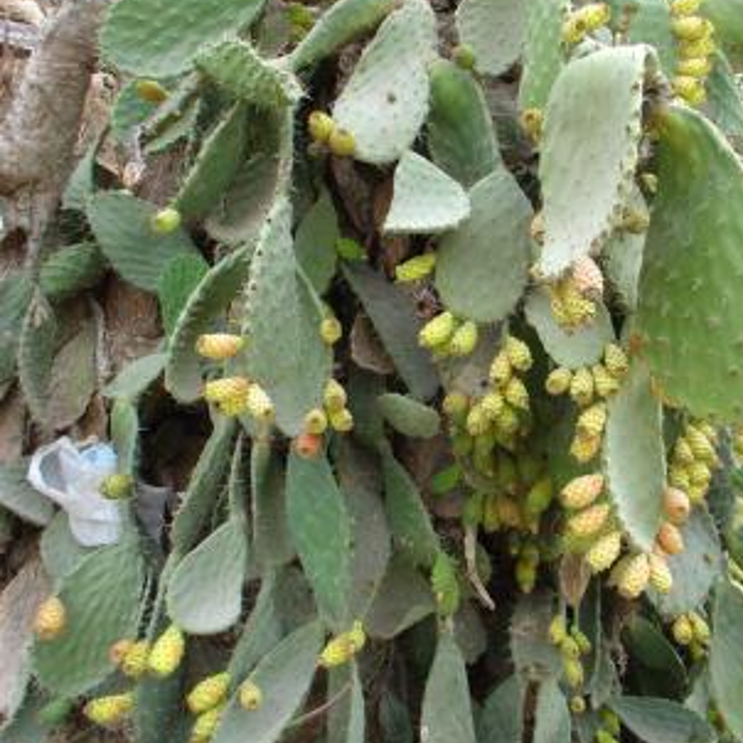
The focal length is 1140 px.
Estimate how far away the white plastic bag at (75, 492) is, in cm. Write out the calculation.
Endpoints: (88, 440), (88, 548)
Actual size ≈ 13.0 cm
Size in pixels = 548 - 440 = 108 px
Distance = focal length × actual size / size in pixels = 1140 × 13.0 / 108 = 137.2 cm
